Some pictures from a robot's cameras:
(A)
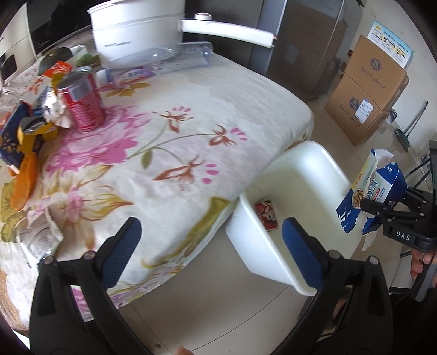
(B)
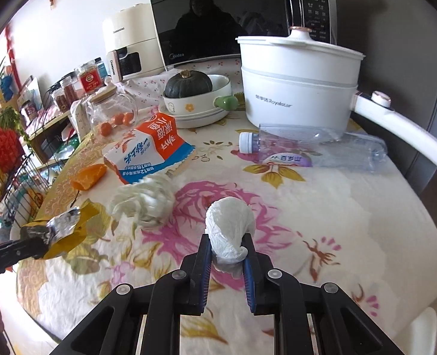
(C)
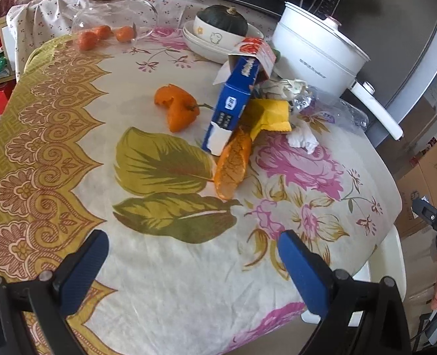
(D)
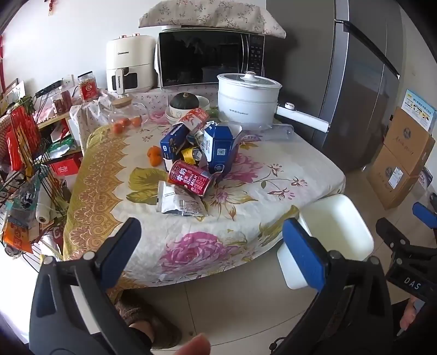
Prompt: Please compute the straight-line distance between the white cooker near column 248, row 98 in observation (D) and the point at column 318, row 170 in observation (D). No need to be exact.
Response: roughly 306 millimeters

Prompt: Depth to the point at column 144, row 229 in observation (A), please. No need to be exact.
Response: roughly 138 millimeters

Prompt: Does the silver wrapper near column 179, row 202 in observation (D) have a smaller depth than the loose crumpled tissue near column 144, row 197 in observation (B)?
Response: no

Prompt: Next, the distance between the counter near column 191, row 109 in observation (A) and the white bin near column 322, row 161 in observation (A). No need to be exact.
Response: roughly 273 millimeters

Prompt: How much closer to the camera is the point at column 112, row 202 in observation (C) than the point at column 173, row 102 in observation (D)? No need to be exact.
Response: 386 millimeters

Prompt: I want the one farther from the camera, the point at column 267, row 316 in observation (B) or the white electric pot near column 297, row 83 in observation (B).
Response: the white electric pot near column 297, row 83 in observation (B)

